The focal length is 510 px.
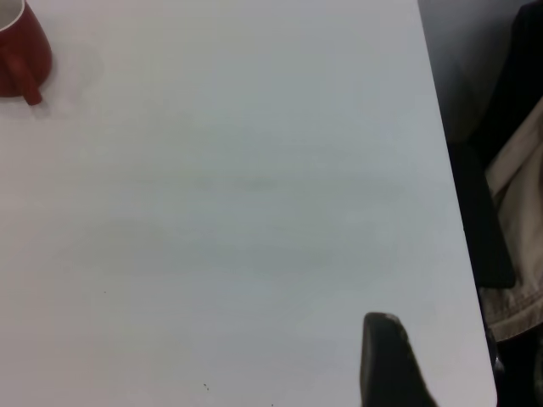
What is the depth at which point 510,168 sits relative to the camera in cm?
86.4

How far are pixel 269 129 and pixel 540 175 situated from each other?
0.469 metres

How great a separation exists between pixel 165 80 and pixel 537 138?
0.587 metres

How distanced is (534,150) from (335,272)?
1.653ft

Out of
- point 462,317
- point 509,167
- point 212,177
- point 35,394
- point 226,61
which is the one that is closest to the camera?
point 35,394

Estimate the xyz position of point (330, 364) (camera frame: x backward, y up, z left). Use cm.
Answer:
(-45.6, -13.8, -5.6)

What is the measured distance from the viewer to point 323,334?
0.469m

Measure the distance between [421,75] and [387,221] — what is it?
217 millimetres

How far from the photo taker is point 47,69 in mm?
588

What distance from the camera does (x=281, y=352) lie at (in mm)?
458

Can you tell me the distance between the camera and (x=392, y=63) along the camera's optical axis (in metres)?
0.645

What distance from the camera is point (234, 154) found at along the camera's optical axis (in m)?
0.561

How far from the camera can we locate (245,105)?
1.959ft

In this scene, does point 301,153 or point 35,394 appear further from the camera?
point 301,153

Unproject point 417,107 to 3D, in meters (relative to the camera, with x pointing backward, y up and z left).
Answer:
(-0.611, 0.119, -0.178)

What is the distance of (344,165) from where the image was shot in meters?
0.564

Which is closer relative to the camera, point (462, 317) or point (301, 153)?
point (462, 317)

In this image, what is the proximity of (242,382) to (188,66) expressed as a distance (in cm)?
37.3

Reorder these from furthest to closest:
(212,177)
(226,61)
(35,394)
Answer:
1. (226,61)
2. (212,177)
3. (35,394)

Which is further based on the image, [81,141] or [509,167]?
[509,167]

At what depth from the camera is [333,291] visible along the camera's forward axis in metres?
0.490

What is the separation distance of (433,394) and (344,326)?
9.3cm

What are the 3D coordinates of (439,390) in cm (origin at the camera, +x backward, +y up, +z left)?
(-45.0, -15.8, -14.9)
